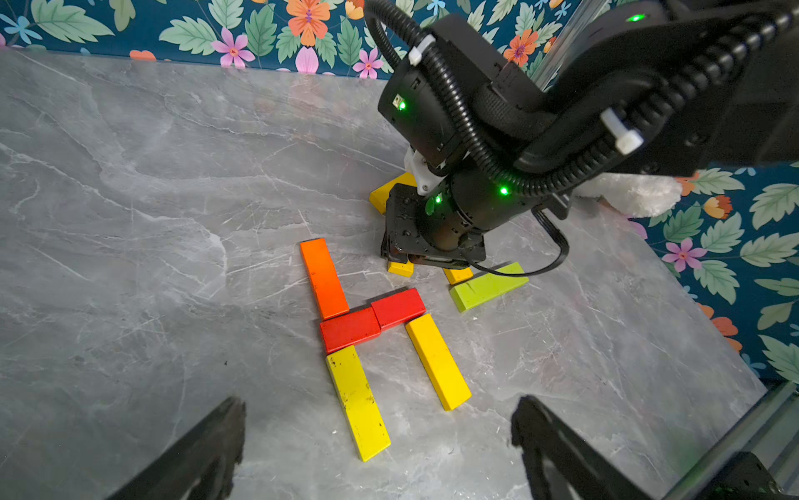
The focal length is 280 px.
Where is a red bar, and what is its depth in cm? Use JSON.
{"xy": [400, 308], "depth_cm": 31.6}
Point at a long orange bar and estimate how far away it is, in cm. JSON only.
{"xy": [326, 283], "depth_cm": 30.5}
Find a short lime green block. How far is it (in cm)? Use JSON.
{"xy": [470, 294], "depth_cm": 35.3}
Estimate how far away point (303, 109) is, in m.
0.46
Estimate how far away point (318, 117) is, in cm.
45.7
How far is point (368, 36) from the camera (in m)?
0.52
